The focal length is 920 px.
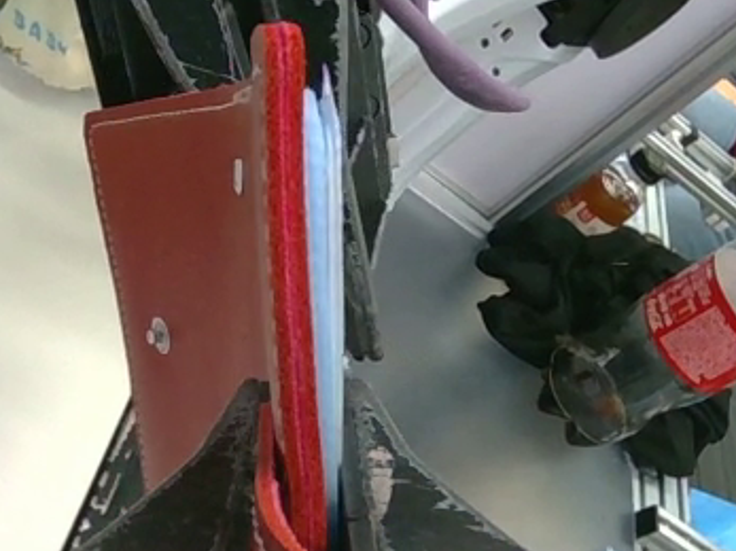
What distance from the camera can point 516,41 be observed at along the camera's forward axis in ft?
1.718

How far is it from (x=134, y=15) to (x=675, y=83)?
775 millimetres

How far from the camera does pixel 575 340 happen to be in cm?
92.3

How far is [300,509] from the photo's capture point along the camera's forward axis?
95 millimetres

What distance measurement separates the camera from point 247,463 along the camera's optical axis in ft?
0.333

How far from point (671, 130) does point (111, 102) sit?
1.408 m

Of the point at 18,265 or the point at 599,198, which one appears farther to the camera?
the point at 599,198

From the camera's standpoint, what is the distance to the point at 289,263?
104 mm

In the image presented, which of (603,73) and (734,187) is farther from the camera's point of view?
(734,187)

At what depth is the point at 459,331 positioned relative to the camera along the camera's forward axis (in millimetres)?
899

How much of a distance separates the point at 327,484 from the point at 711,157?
5.204 ft

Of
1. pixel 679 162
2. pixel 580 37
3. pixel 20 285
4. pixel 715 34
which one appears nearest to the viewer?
pixel 580 37

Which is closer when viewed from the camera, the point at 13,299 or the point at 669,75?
the point at 13,299

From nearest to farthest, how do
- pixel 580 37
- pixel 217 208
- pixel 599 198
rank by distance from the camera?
pixel 217 208 < pixel 580 37 < pixel 599 198

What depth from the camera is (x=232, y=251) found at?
6.06 inches

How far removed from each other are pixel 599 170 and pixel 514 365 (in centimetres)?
22.3

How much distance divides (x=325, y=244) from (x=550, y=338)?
836 millimetres

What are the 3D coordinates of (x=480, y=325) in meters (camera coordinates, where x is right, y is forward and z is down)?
(0.111, 0.925, 0.050)

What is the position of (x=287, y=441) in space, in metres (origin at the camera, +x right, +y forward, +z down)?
(-0.009, 0.104, 0.019)

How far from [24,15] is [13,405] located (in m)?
0.265

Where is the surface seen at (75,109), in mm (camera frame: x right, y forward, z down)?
(-238, 732, -135)

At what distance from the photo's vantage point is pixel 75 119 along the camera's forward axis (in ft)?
2.382

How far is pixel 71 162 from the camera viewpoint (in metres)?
0.701
